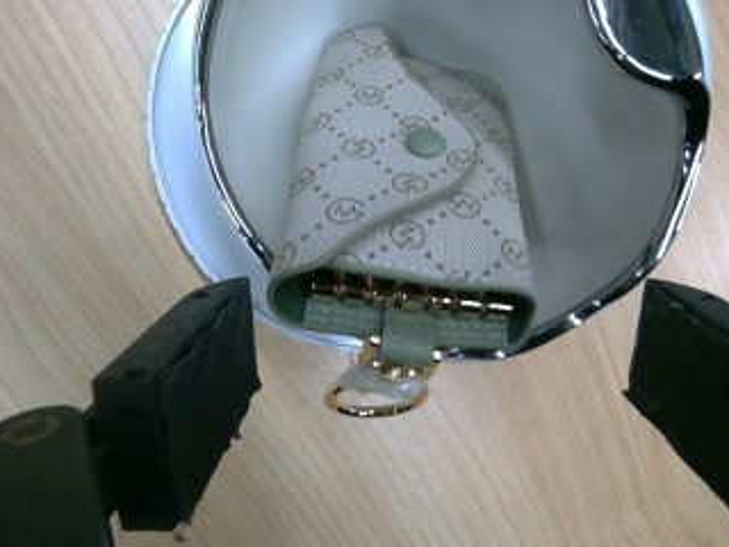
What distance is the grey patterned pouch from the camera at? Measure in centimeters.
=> 11.1cm
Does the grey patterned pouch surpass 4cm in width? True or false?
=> true
